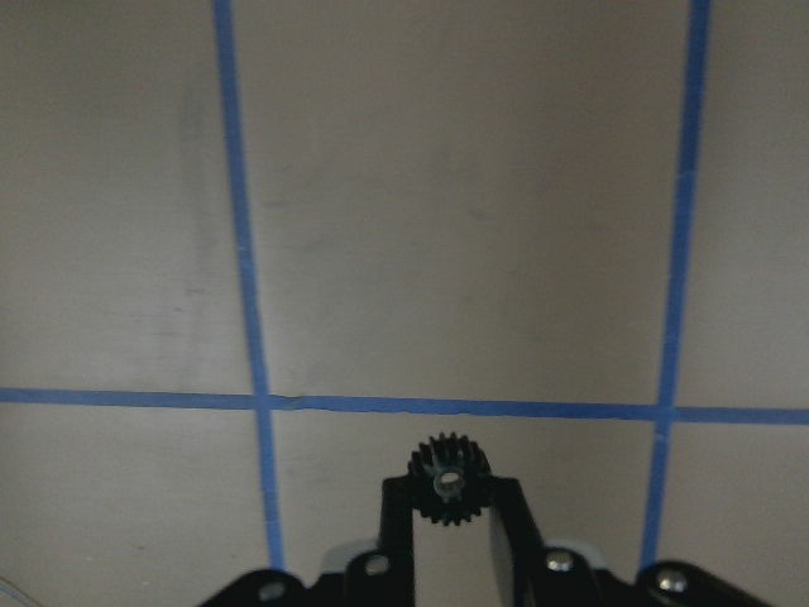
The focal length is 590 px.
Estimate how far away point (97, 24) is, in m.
0.31
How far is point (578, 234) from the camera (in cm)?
31.9
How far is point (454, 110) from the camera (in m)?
0.31
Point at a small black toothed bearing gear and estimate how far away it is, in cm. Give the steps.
Position in the image: (448, 468)
Endpoints: (445, 436), (454, 523)
Size in pixels = sqrt((454 - 445)^2 + (523 - 436)^2) = 87 px
Real size ≈ 2.4 cm
Distance = focal length * real size / size in pixels = 590 * 2.4 / 87 = 16.3 cm
